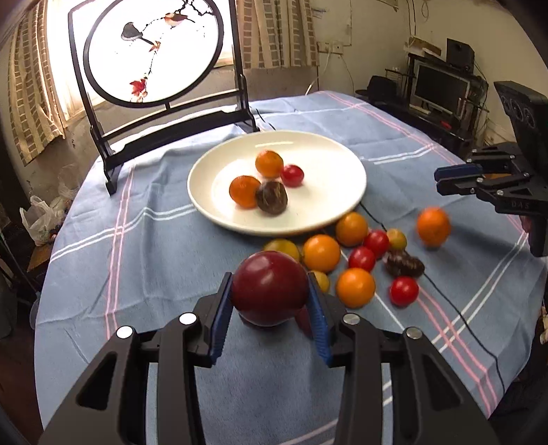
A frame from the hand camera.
<question>Tell me the distance between the camera and the dark red plum at (269, 287). Give it in mm. No need to be exact.</question>
<answer>Its depth is about 95 mm.</answer>
<question>Let me check the distance from the spot at pixel (160, 202) to the dark red plum at (269, 287). Give it in mm. No need to be exact.</question>
<answer>283 mm or so.</answer>
<question>In the actual world, the spot at pixel (186, 284) is how far from the spot at pixel (169, 198) in mm? No need to be exact.</question>
<answer>168 mm or so.</answer>
<question>Who's closer to the camera, the spot at pixel (186, 284) or the spot at pixel (395, 211)?</question>
<answer>The spot at pixel (186, 284).</answer>
<question>Range to the spot at pixel (375, 64) in mm? No need to be exact.</question>
<answer>Approximately 1081 mm.</answer>
<question>How far is the spot at pixel (167, 67) from where the picture was taken in mm? No need to be exact.</question>
<answer>It's 313 mm away.</answer>
<question>Which is closer to the camera if you compare the spot at pixel (187, 175) and the spot at pixel (160, 202)?</question>
<answer>The spot at pixel (160, 202) is in front.</answer>
